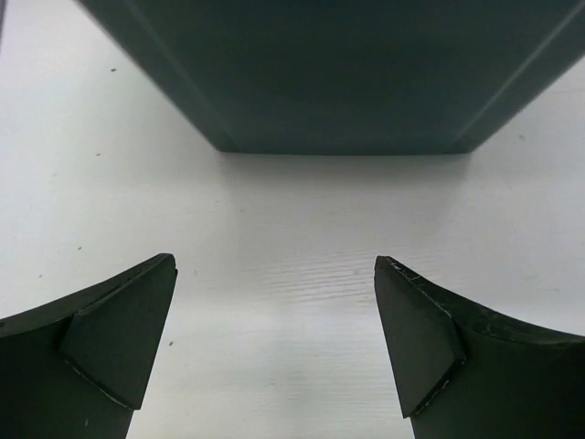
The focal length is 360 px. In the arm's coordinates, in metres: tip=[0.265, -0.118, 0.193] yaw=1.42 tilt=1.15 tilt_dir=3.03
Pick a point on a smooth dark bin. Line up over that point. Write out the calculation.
Smooth dark bin: at (275, 77)
Spot straight below the gripper: (297, 295)
Error right in the image ≈ -0.005 m
Error up in the image ≈ 0.122 m
Image right, in the arm's axes = (cos(yaw), sin(yaw)) = (cos(1.42), sin(1.42)) = (0.150, 0.989)
Image up, in the arm's axes = (-sin(yaw), cos(yaw)) = (-0.989, 0.150)
Move = error right × image right + error up × image up = -0.005 × (0.150, 0.989) + 0.122 × (-0.989, 0.150) = (-0.121, 0.013) m
New position = tip + move = (0.265, -0.118) + (-0.121, 0.013) = (0.144, -0.105) m
Length of the move = √((-0.121)² + 0.013²) = 0.122 m
Lined up before the move (within 0.02 m)? 0.122 ≥ 0.02, so no
